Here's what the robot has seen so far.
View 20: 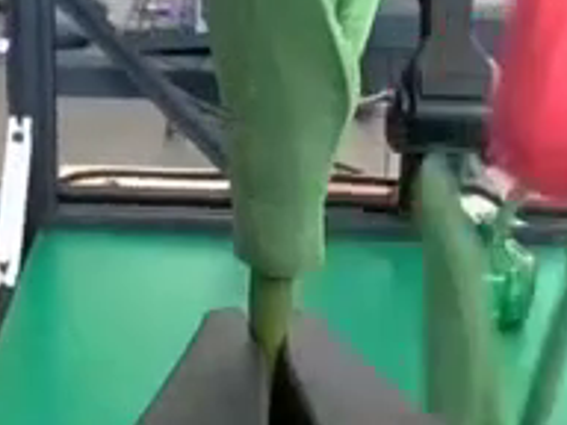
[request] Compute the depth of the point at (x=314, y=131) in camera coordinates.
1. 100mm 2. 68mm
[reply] 1. 100mm
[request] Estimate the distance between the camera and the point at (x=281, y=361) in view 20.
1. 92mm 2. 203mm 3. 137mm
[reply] 1. 92mm
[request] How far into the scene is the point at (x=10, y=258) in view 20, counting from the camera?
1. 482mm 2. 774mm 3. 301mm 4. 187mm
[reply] 2. 774mm
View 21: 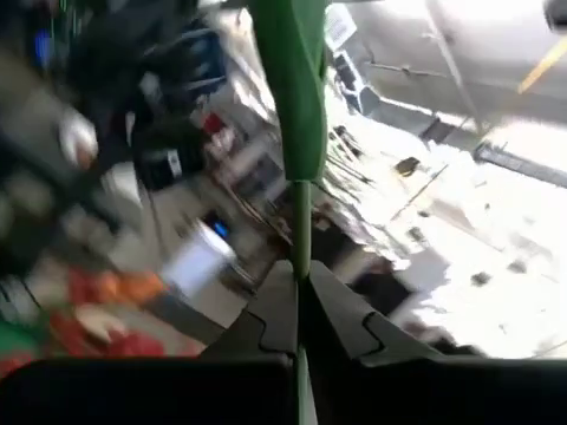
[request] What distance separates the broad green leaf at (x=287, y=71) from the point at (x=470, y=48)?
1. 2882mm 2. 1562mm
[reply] 1. 2882mm
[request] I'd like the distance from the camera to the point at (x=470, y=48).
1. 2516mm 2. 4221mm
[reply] 1. 2516mm
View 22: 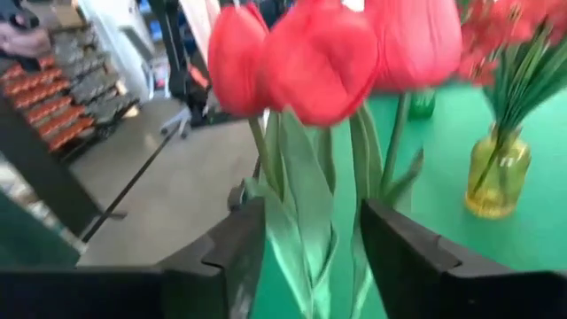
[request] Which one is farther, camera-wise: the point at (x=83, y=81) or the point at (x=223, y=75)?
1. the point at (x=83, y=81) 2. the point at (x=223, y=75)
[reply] 1. the point at (x=83, y=81)
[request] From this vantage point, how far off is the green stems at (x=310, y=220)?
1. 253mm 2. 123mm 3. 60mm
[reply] 2. 123mm
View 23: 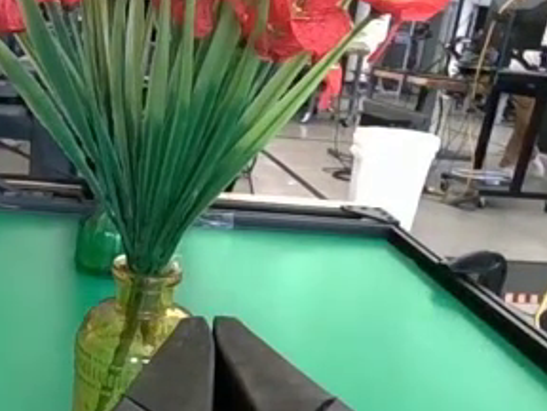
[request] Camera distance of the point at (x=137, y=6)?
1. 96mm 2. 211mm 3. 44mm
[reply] 2. 211mm
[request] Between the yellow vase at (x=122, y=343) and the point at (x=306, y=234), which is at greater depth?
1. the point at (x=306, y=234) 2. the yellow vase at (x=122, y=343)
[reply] 1. the point at (x=306, y=234)
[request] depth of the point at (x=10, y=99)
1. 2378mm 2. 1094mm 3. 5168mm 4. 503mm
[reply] 2. 1094mm
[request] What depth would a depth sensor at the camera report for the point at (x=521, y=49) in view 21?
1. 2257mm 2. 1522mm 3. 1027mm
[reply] 1. 2257mm
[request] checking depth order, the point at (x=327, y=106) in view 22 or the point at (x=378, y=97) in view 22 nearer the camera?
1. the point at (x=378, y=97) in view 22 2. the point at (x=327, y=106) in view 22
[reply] 2. the point at (x=327, y=106) in view 22
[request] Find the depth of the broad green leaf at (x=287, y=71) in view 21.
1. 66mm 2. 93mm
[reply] 2. 93mm
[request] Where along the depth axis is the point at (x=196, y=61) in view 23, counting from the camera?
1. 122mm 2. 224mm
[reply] 2. 224mm
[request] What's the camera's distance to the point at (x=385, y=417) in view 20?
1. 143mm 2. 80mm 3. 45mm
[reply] 2. 80mm
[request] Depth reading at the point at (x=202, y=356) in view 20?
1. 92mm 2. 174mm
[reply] 1. 92mm
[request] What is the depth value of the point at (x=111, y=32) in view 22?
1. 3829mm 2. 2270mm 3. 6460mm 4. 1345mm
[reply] 1. 3829mm
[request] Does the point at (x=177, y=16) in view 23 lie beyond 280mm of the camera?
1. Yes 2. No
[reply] 2. No
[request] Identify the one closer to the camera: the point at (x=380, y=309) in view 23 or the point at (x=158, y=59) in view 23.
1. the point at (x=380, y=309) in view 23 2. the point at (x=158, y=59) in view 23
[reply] 2. the point at (x=158, y=59) in view 23
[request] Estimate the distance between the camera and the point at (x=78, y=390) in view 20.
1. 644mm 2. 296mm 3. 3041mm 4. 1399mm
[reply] 1. 644mm
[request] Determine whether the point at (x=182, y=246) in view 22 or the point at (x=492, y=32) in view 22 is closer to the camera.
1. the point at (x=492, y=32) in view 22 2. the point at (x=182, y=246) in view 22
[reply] 1. the point at (x=492, y=32) in view 22
